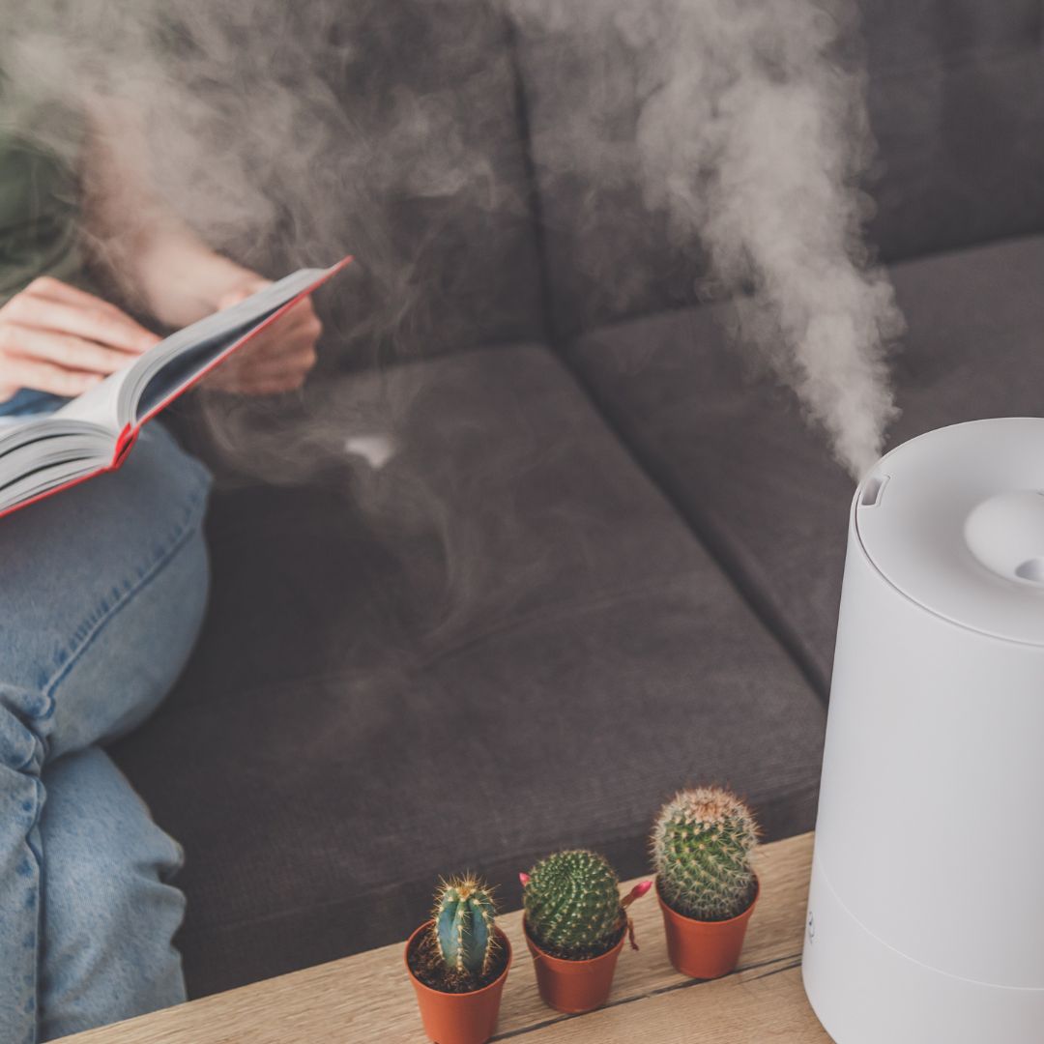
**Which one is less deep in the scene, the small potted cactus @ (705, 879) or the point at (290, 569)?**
the small potted cactus @ (705, 879)

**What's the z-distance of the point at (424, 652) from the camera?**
149 centimetres

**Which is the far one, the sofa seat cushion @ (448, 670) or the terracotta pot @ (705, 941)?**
the sofa seat cushion

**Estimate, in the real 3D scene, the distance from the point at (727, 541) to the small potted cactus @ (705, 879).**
60 centimetres

